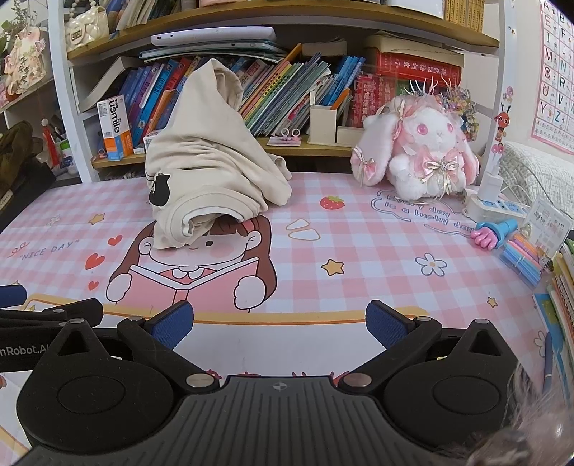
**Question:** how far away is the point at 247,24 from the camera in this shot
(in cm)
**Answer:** 40.4 cm from the camera.

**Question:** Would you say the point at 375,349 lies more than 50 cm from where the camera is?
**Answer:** No.

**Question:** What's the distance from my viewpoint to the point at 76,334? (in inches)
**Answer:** I'd estimate 2.5 in.

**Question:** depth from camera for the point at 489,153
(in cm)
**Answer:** Roughly 40.9 cm.

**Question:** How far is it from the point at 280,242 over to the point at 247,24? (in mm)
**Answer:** 443 mm or so.

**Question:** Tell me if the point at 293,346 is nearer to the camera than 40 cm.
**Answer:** Yes.

